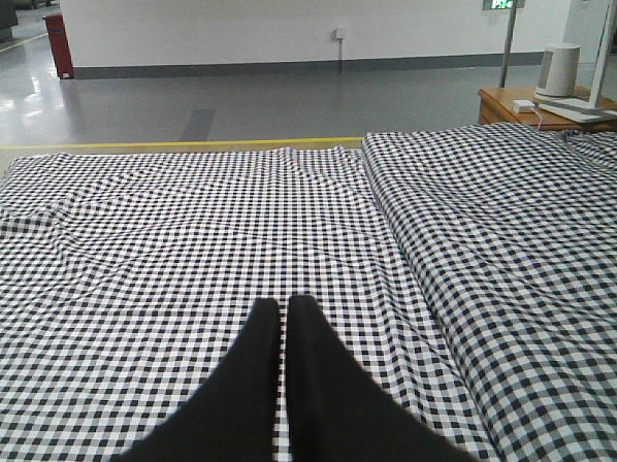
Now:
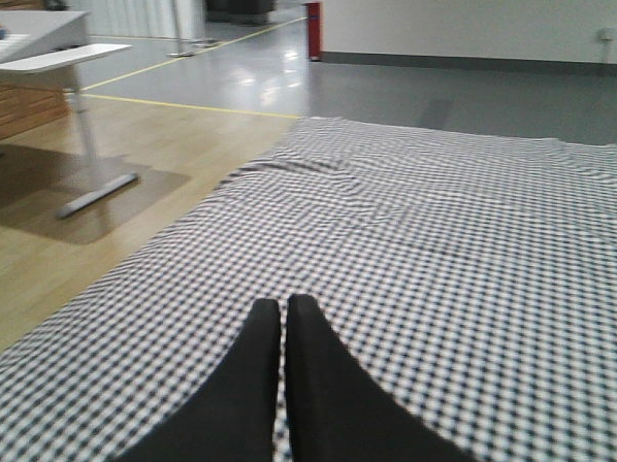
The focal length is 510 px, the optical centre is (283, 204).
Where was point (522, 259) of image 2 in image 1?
[251, 299]
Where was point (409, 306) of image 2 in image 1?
[117, 408]
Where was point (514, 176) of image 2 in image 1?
[249, 197]
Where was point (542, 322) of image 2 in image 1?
hidden
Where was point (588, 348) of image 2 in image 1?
hidden
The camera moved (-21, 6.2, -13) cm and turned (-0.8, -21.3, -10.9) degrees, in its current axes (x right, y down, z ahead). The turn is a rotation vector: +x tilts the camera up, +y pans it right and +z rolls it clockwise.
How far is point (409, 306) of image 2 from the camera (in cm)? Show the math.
In image 1: (117, 408)
Lens distortion: small
Corrected for the turn = (117, 408) rotated by (0.8, 21.3, 10.9) degrees = (279, 373)
Parallax in x = 279 - 409 = -130 px
Pixels from centre = 279 - 283 = -4 px
Depth = (focal length × move right - pixels from centre × move ahead) / parallax = (510 × (-21) - (-4) × (-13)) / (-130) = (-10710 - 52) / (-130) = -10762 / (-130) = 82.8 cm
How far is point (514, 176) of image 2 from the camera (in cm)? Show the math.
In image 1: (249, 197)
Lens distortion: small
Corrected for the turn = (249, 197) rotated by (0.8, 21.3, 10.9) degrees = (445, 202)
Parallax in x = 445 - 514 = -69 px
Pixels from centre = 445 - 283 = 162 px
Depth = (focal length × move right - pixels from centre × move ahead) / parallax = (510 × (-21) - 162 × (-13)) / (-69) = (-10710 - (-2106)) / (-69) = -8604 / (-69) = 124.7 cm
